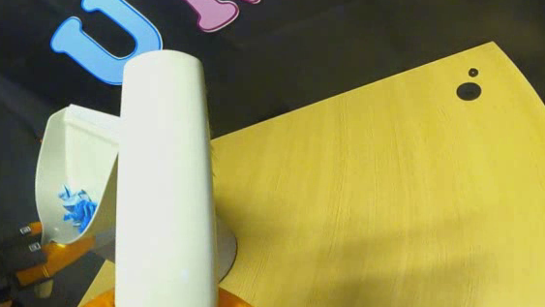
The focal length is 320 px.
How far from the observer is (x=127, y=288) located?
0.085 metres

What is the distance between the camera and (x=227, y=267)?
0.559m

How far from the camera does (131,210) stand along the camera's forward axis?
9.5 centimetres

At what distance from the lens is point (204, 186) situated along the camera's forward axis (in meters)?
0.108

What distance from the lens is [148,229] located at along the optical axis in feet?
0.304

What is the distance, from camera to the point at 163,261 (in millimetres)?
90

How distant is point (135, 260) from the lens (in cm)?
8.9

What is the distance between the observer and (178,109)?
0.368 ft
